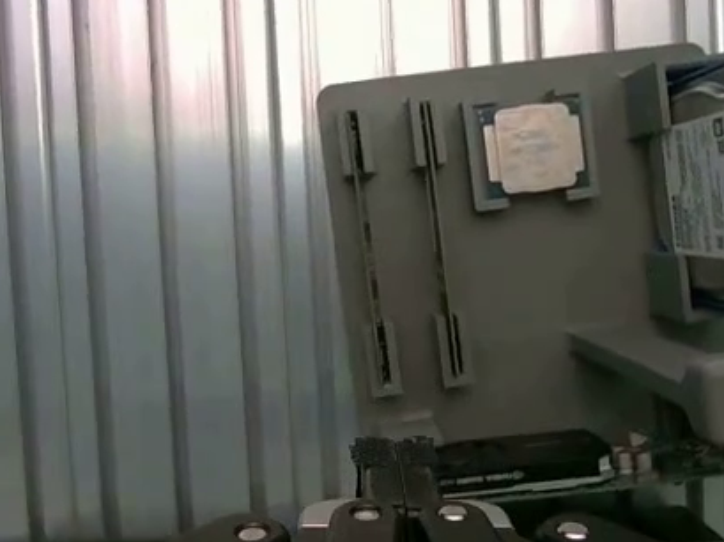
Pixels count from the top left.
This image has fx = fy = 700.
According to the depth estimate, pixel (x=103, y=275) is 371 millimetres from the camera.
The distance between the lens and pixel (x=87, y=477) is 374 millimetres.
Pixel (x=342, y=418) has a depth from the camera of 377 millimetres.
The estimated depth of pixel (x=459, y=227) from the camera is 363 millimetres.
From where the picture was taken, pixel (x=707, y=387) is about 234 millimetres away.
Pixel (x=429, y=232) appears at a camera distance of 363 millimetres.
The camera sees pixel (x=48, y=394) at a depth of 372 millimetres.
